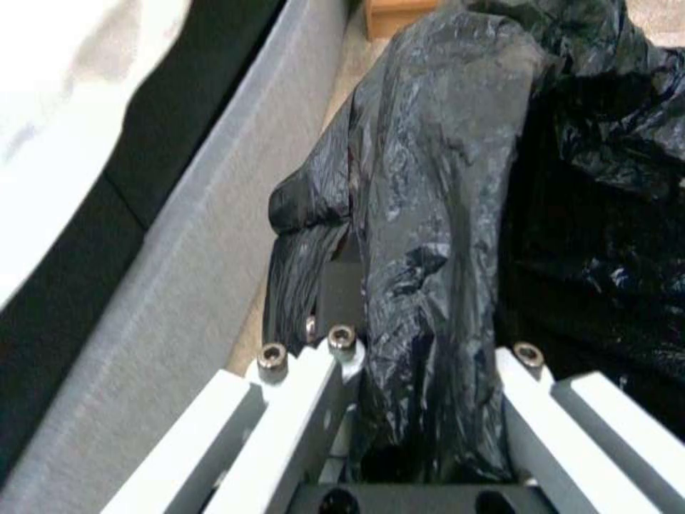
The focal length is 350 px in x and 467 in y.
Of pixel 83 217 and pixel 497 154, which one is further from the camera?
pixel 83 217

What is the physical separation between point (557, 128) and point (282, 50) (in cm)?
52.3

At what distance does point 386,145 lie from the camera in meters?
0.113

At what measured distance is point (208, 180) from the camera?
1.479 feet

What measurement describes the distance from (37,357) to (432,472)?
352 millimetres

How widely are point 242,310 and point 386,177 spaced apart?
1.520 feet

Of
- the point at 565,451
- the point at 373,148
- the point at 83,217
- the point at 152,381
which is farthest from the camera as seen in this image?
the point at 152,381

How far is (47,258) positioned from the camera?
0.981 ft

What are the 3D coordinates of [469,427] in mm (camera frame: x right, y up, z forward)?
(31, -31, 85)

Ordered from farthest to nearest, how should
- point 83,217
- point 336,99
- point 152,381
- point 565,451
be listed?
point 336,99 → point 152,381 → point 83,217 → point 565,451

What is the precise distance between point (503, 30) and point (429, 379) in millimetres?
88

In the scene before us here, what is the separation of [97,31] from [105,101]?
0.115 ft

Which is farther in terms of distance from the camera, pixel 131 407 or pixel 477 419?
pixel 131 407

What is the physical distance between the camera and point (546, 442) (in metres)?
0.073

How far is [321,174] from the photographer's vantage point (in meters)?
0.158

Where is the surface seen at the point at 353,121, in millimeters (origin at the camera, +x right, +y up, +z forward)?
(5, 41, 144)

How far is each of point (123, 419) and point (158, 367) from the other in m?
0.052

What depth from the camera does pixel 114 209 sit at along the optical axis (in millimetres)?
358

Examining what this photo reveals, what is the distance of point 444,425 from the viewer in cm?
9.0

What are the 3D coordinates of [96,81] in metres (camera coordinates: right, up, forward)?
(-0.177, 0.094, 0.250)

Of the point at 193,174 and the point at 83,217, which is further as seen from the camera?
the point at 193,174

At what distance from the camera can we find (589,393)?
0.280 ft

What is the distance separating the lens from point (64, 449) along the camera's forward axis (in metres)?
0.310
